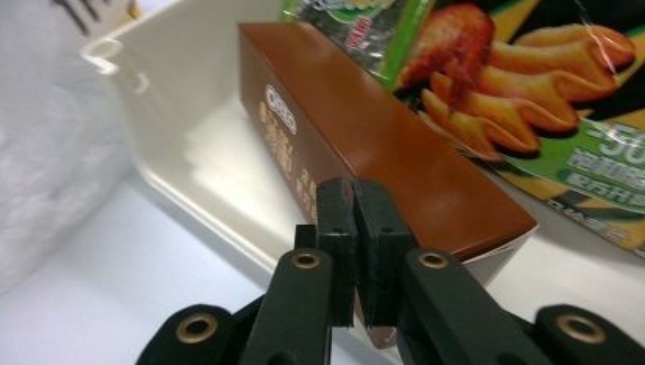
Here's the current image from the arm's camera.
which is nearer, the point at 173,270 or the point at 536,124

The point at 536,124, it seems.

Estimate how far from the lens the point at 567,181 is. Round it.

Maybe 15 cm.

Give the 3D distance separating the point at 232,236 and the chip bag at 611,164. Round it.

They're about 16 cm apart.

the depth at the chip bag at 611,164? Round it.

The chip bag at 611,164 sits about 13 cm away.

